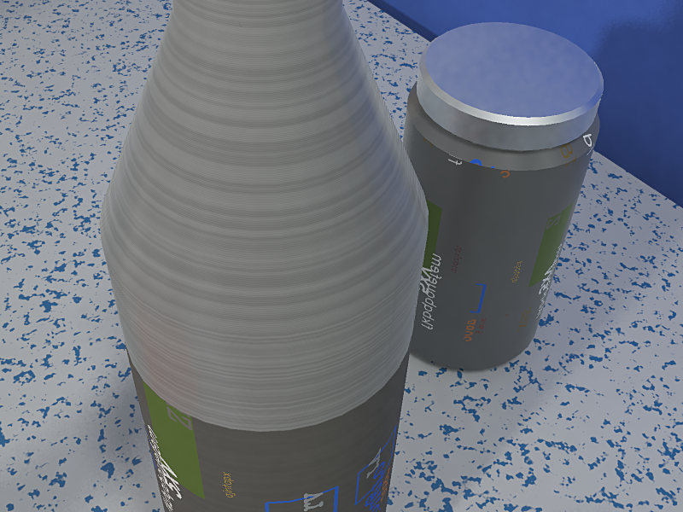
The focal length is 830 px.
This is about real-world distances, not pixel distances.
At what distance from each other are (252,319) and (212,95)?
45 mm

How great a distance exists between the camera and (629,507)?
0.347 m

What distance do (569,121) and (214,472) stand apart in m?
0.176

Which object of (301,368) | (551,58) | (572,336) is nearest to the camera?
(301,368)

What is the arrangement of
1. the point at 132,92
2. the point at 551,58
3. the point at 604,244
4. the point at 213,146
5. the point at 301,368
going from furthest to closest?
the point at 132,92 > the point at 604,244 > the point at 551,58 > the point at 301,368 > the point at 213,146

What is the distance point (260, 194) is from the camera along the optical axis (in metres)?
0.156

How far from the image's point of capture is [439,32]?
63.3 cm

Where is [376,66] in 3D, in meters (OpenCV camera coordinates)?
(0.025, -0.132, 0.579)

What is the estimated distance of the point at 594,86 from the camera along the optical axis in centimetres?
30.8

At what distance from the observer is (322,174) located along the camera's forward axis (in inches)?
6.23

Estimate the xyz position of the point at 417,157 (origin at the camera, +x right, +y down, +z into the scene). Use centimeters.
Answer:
(3.0, -3.9, 32.5)

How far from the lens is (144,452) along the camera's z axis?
14.06 inches

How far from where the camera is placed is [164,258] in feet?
0.545

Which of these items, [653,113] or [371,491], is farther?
[653,113]

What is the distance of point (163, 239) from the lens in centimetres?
16.5

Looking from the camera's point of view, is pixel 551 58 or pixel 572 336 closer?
pixel 551 58

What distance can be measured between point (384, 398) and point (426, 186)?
13.8cm

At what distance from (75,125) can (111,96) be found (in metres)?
0.037

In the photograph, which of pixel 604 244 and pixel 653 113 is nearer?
pixel 604 244

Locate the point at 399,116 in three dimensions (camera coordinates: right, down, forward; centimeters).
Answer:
(3.7, -9.1, 53.8)

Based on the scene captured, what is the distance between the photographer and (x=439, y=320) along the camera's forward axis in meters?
0.370

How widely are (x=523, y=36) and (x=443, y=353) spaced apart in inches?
5.71

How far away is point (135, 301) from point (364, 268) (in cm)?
4.9
